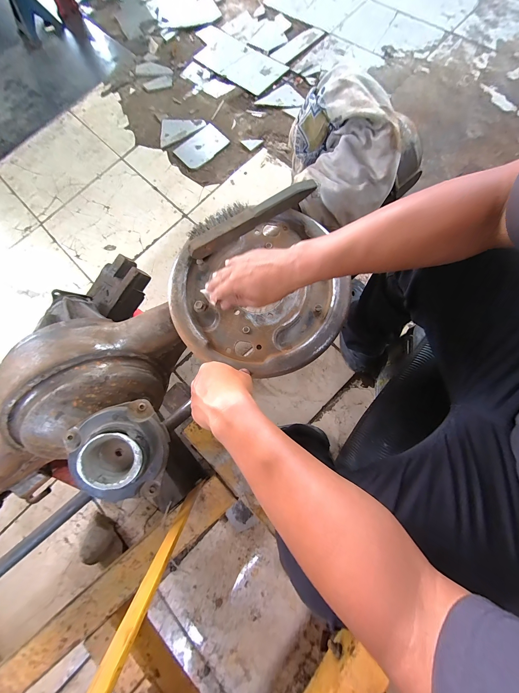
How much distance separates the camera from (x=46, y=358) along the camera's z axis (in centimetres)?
34.6

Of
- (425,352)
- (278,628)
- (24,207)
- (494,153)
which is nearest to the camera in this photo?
(425,352)

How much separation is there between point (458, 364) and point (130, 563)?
71.7cm

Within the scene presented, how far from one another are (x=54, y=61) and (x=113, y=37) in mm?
259

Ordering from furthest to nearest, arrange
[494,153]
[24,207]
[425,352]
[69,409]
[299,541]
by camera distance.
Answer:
1. [24,207]
2. [494,153]
3. [425,352]
4. [69,409]
5. [299,541]

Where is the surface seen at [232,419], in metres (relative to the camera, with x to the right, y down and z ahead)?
(-0.027, 0.071, 0.241)

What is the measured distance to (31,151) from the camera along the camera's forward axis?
937mm

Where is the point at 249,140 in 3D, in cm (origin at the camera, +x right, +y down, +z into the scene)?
(-3.5, -76.1, 91.6)

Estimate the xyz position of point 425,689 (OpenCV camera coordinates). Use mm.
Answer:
(98, 201, 146)

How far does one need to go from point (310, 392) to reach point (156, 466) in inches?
18.41

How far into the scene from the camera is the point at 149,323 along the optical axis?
1.395 ft

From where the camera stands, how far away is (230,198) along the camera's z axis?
2.906 ft

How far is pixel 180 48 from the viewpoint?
3.325 ft

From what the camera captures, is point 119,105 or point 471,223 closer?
point 471,223

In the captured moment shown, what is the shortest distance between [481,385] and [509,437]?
0.07 meters

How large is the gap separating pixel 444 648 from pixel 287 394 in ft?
1.89

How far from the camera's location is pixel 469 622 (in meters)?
0.15

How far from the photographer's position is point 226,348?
0.41 meters

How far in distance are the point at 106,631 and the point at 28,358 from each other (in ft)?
1.83

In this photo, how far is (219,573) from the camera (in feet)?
2.01

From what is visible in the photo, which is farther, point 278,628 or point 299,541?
point 278,628

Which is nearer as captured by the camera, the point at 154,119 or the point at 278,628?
the point at 278,628

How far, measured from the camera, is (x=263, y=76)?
0.97 meters
